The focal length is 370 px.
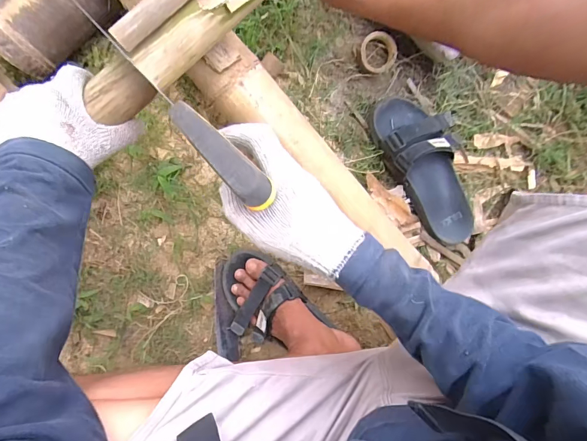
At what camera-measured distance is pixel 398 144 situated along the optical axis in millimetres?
604

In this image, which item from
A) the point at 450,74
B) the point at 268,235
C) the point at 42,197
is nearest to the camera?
the point at 268,235

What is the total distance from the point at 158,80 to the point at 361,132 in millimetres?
354

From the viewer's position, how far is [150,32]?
414mm

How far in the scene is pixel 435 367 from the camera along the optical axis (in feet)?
1.000

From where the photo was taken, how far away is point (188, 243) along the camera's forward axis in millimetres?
648

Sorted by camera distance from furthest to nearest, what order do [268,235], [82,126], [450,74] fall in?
1. [450,74]
2. [82,126]
3. [268,235]

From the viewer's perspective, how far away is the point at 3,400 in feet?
0.850

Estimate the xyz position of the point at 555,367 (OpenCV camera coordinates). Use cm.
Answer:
(17.6, 9.8, 25.0)

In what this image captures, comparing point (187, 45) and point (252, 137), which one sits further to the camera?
point (187, 45)

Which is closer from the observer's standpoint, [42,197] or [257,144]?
[257,144]

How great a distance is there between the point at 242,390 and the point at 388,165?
43.3cm

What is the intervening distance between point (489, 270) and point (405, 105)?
33.9 centimetres

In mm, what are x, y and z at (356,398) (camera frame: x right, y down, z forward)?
(70, 200, 419)

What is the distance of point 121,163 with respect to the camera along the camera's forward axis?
0.639 metres

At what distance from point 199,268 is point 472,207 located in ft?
1.645

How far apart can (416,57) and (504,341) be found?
54.2 cm

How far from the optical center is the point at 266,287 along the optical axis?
613 mm

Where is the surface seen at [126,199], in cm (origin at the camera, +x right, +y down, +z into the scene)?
(-29.2, -3.6, 65.1)

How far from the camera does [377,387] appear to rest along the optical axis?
0.420 m

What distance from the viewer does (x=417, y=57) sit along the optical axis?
0.670 m

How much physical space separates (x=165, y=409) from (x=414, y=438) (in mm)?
232

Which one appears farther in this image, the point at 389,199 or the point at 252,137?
the point at 389,199
